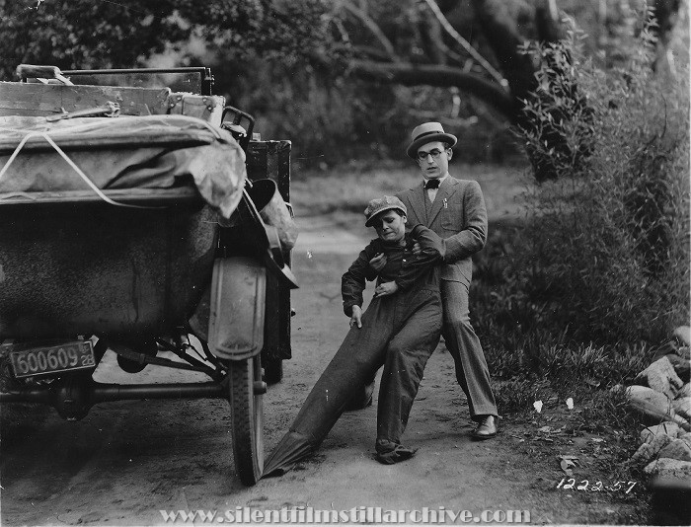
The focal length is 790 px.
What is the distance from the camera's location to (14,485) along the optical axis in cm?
391

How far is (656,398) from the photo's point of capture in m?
4.54

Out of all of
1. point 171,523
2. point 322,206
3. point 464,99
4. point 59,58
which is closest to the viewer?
point 171,523

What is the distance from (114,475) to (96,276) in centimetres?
118

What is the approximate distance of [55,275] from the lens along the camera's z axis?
3.37m

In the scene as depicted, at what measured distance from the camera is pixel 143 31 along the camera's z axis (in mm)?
7949

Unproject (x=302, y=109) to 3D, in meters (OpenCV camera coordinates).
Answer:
(-0.74, -2.67, 13.70)

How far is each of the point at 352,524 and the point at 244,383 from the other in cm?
78

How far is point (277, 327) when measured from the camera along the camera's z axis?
15.7 ft

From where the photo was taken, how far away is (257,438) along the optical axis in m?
3.98

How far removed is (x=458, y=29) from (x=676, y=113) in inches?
294

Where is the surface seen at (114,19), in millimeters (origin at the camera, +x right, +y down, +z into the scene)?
(-2231, -2355, 7637)

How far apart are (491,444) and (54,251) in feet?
8.06

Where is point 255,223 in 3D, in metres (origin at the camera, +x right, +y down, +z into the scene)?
(-0.41, -0.18, 3.57)

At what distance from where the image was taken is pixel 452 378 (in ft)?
18.6

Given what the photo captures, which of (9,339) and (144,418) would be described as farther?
(144,418)

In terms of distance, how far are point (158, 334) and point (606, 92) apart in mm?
4300

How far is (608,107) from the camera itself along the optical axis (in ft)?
21.3

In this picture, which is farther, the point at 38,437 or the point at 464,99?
the point at 464,99

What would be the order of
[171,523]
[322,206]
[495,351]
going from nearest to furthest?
[171,523]
[495,351]
[322,206]

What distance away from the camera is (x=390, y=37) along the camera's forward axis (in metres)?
13.9

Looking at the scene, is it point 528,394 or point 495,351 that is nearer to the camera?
point 528,394

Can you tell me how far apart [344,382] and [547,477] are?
44.4 inches
